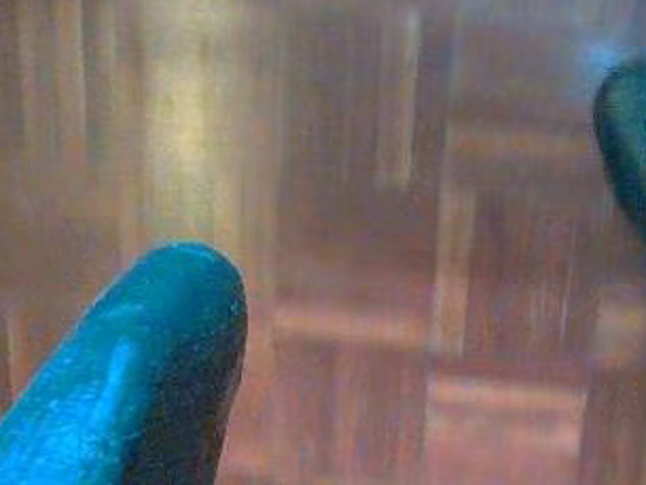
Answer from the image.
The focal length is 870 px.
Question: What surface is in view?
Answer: It is a brown wooden parquet-style surface, probably a floor.

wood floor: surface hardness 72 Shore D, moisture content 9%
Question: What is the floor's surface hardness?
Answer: 72 Shore D

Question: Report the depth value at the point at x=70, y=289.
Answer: Measured from the camera, the point at x=70, y=289 is 70.9 cm away.

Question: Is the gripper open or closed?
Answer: The gripper is open, with its two fingertips well apart.

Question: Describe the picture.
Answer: A blurry view of a brown, parquet-patterned wooden surface, with a shiny blue-teal gripper fingertip at the lower left and a dark one at the right edge.

